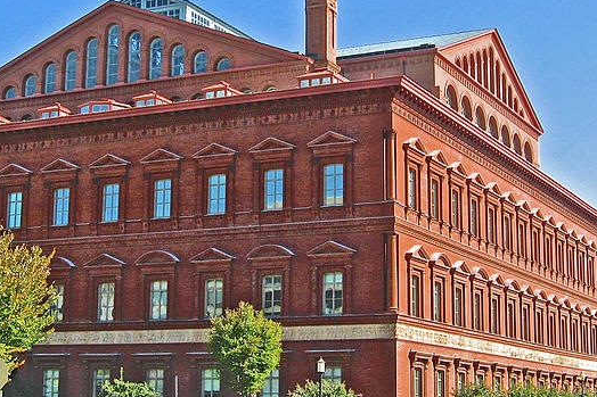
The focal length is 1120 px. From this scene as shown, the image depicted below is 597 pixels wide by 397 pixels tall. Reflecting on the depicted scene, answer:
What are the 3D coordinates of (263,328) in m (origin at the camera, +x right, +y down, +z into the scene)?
(-1.63, 6.11, 52.69)

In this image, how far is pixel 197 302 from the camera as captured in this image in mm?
57492

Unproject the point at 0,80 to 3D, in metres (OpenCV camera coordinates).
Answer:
(-19.58, -7.79, 73.62)

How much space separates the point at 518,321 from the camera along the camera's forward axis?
70.8 metres

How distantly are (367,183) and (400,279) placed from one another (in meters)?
4.89

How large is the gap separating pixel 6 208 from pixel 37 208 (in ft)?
7.15

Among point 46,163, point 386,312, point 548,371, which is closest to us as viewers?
point 386,312

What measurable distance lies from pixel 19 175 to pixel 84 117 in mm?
5462

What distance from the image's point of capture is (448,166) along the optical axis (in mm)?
61176

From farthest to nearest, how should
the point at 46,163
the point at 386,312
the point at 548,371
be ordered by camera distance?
the point at 548,371
the point at 46,163
the point at 386,312

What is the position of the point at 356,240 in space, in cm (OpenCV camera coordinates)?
(278, 204, 5436)

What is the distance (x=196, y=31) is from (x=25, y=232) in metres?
16.0

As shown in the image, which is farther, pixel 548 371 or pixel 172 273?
pixel 548 371

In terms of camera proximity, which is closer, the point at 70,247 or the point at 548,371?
the point at 70,247

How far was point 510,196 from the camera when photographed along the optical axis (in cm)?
7135

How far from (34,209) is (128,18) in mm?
14590

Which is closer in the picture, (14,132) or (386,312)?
(386,312)

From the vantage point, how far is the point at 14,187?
6422cm

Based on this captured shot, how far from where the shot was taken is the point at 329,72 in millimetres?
58795

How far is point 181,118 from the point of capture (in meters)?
59.6

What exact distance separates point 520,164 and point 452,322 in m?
16.2

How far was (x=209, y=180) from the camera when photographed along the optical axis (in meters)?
58.7

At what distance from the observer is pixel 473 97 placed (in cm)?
7226
